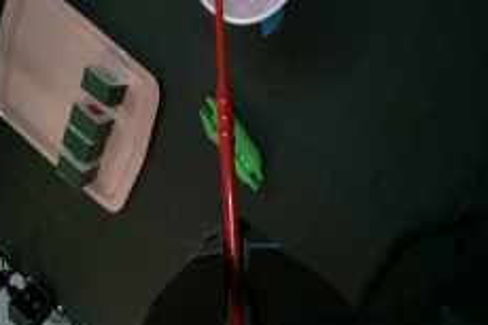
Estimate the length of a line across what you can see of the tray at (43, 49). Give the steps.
Actual span ≈ 15.8 cm
Edge pixels: (26, 138), (109, 41)
Apparent span = √((109 − 26)² + (138 − 41)²) = 128 px
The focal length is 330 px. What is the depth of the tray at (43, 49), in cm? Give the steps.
Distance = focal length × actual span ÷ apparent span = 330 × 15.8 ÷ 128 = 40.7 cm
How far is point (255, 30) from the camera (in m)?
0.344
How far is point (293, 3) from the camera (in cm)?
33.0
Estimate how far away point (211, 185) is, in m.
0.396
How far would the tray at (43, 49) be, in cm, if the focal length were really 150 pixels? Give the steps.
Distance = focal length × actual span ÷ apparent span = 150 × 15.8 ÷ 128 = 18.5 cm
